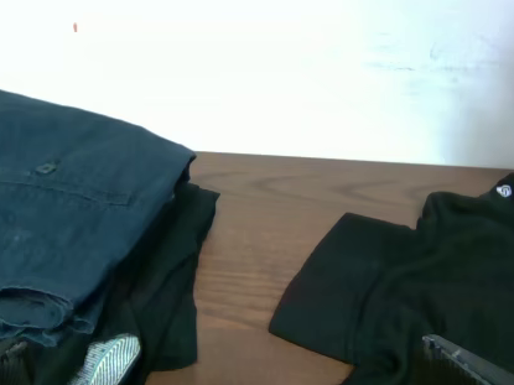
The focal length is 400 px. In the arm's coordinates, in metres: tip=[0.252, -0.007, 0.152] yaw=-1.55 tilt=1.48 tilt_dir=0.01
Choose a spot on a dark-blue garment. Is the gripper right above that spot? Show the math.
Dark-blue garment: at (0, 191)
Spot straight below the gripper: below the image
Offset right in the image ≈ -0.147 m
Offset up in the image ≈ 0.177 m
Image right, in the arm's axes = (cos(yaw), sin(yaw)) = (cos(-1.55), sin(-1.55)) = (0.021, -1.000)
Image up, in the arm's axes = (-sin(yaw), cos(yaw)) = (1.000, 0.021)
Move = offset right × image right + offset up × image up = -0.147 × (0.021, -1.000) + 0.177 × (1.000, 0.021) = (0.174, 0.151) m
Target = tip + move = (0.252, -0.007) + (0.174, 0.151) = (0.426, 0.144) m
Distance to move = √(0.174² + 0.151²) = 0.230 m
Lined up (within 0.02 m)? 0.230 ≥ 0.02, so no
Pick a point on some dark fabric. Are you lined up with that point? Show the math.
Dark fabric: at (496, 279)
Spot straight below the gripper: below the image
Offset right in the image ≈ 0.272 m
Offset up in the image ≈ 0.228 m
Image right, in the arm's axes = (cos(yaw), sin(yaw)) = (cos(-1.55), sin(-1.55)) = (0.021, -1.000)
Image up, in the arm's axes = (-sin(yaw), cos(yaw)) = (1.000, 0.021)
Move = offset right × image right + offset up × image up = 0.272 × (0.021, -1.000) + 0.228 × (1.000, 0.021) = (0.234, -0.267) m
Target = tip + move = (0.252, -0.007) + (0.234, -0.267) = (0.486, -0.274) m
Distance to move = √(0.234² + (-0.267)²) = 0.355 m
Lined up (within 0.02 m)? 0.355 ≥ 0.02, so no
